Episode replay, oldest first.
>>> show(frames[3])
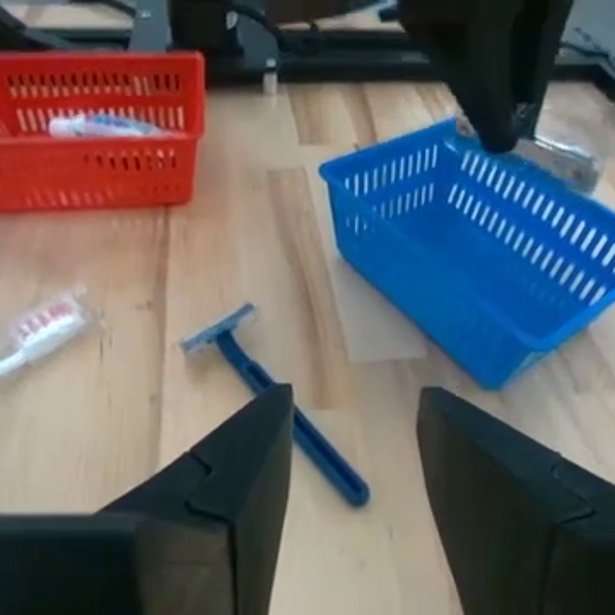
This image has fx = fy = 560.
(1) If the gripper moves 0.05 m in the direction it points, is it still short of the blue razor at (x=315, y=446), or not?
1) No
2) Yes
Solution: 2) Yes
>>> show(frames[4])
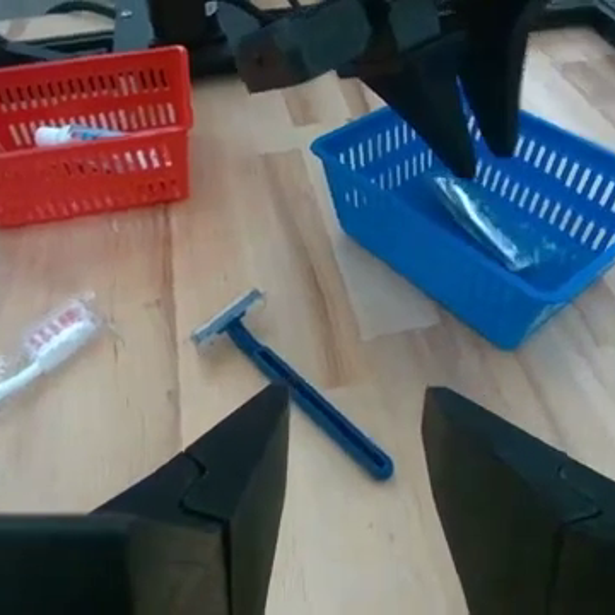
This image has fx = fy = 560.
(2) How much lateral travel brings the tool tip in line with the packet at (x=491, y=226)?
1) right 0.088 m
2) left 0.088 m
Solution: 1) right 0.088 m
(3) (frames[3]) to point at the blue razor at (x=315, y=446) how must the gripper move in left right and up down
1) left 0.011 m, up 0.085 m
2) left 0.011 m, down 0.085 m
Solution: 2) left 0.011 m, down 0.085 m
